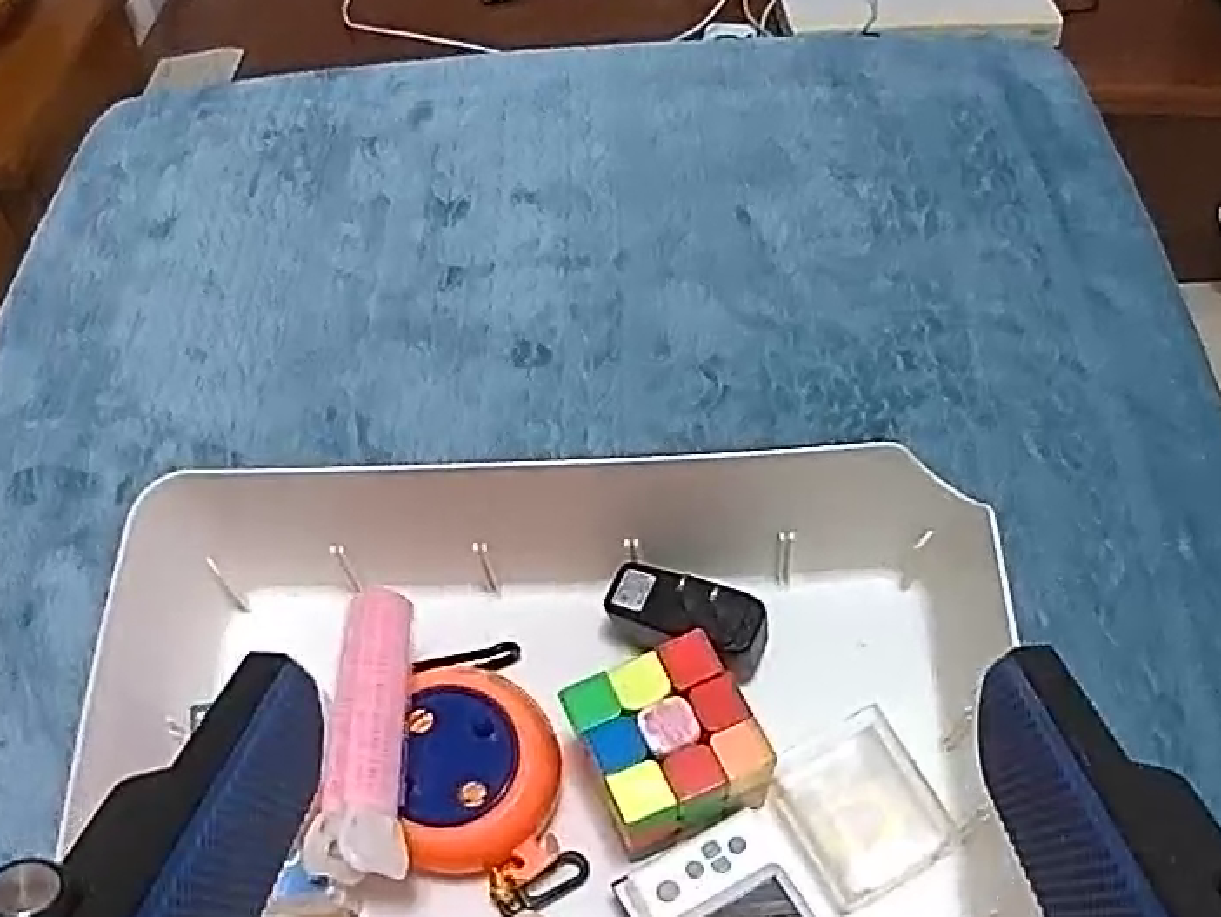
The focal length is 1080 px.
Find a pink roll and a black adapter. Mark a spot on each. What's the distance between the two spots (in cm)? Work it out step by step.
Pink roll: pixel (371, 728), depth: about 33.7 cm
Black adapter: pixel (684, 606), depth: about 38.6 cm
Offset across the image: about 11.1 cm
Depth offset = 38.6 - 33.7 = 4.9 cm
Total distance = sqrt(offset across the image^2 + depth offset^2) = sqrt(11.1^2 + 4.9^2) = 12.1 cm
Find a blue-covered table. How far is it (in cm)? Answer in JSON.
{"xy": [588, 267], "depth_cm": 54.3}
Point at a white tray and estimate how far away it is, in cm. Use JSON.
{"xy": [962, 545], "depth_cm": 37.1}
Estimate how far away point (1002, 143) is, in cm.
58.6
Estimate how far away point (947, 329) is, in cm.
50.5
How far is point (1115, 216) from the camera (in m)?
0.545
